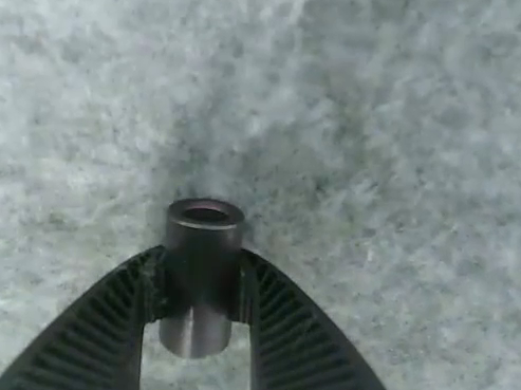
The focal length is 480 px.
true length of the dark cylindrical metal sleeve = 1.5 in
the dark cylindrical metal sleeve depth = 4.2 in
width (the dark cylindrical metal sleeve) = 0.7 in
